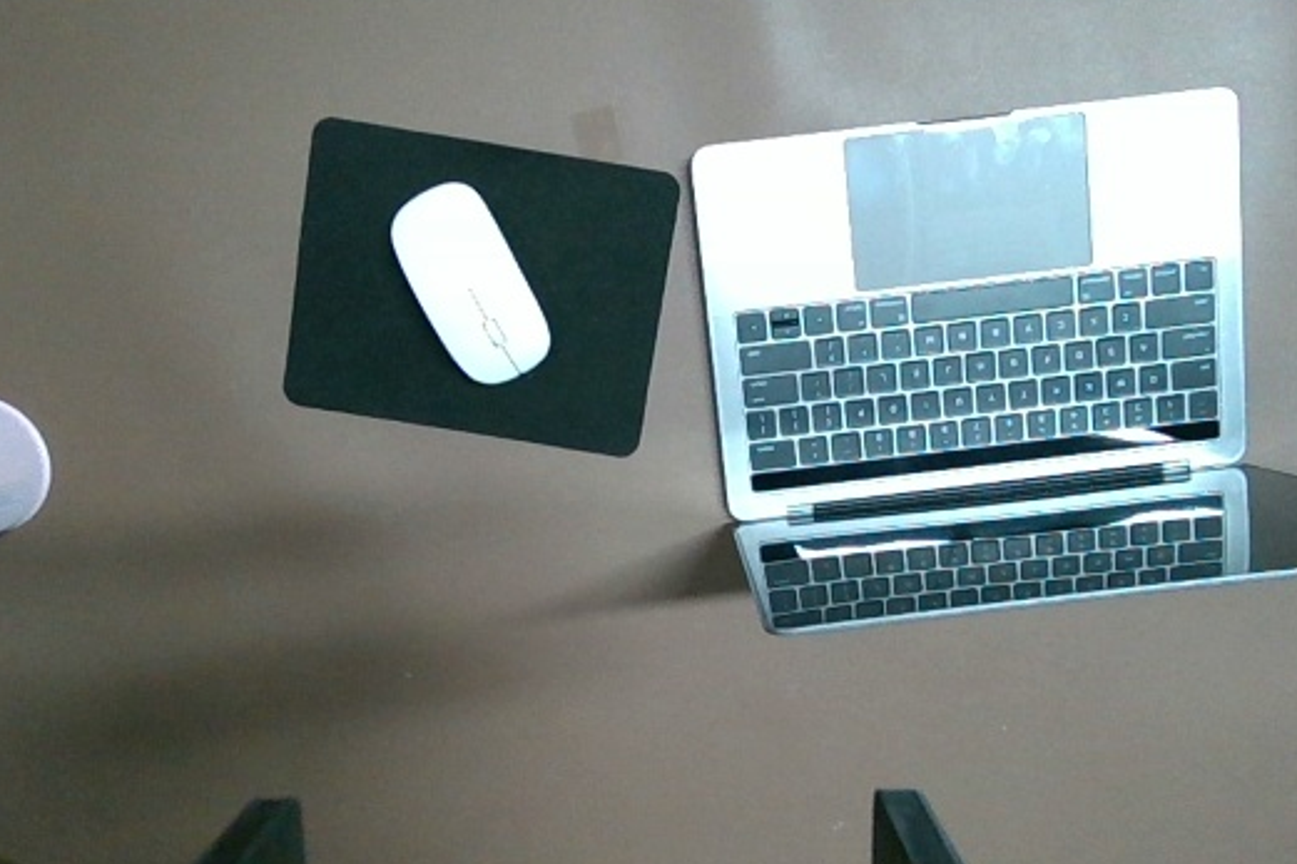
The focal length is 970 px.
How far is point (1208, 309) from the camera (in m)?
0.542
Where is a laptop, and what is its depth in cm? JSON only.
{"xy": [977, 322], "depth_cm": 54.3}
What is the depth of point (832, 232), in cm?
53.5
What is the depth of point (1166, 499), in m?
0.517
